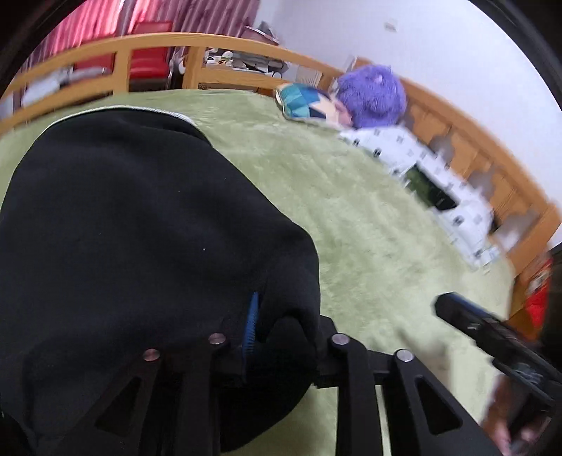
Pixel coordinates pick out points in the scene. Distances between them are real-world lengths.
dist the spot at pixel <352, 302> to the spot at pixel <443, 245>:
39.5 cm
dist the spot at pixel <411, 102> to the spot at pixel <363, 104>:
24.6 cm
dist the spot at pixel <218, 80> to the spot at pixel <433, 117>:
93.9 cm
range to the spot at pixel <363, 104>:
79.1 cm
